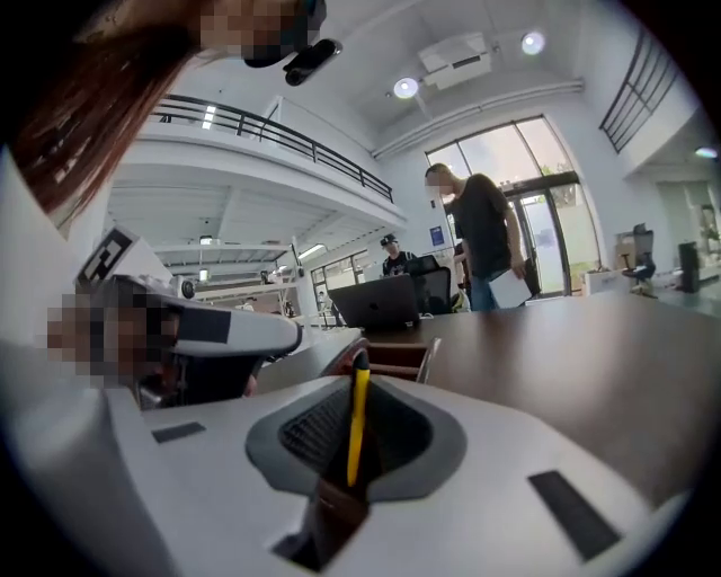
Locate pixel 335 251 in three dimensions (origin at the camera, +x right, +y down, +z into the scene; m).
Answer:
(-0.909, -1.236, 5.660)

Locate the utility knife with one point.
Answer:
(357, 418)

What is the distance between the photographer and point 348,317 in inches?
25.96

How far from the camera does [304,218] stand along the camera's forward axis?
3.137 m

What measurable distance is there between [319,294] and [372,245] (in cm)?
299.1

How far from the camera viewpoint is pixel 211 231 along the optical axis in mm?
2329

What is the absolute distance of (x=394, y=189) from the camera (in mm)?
4216

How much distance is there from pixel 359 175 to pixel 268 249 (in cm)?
273.4

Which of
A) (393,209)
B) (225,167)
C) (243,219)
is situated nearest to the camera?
(225,167)

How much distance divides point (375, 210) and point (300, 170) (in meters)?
1.637

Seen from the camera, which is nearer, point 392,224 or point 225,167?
point 225,167

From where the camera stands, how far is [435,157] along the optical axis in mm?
3686

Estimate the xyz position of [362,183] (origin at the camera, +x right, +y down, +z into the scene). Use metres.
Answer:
(0.005, -2.235, 3.282)

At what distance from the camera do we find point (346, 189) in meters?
2.475

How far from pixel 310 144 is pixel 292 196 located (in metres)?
1.395

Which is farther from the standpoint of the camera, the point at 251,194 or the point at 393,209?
the point at 393,209

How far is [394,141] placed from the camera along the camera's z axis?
3568mm

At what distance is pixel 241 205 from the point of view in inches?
82.77
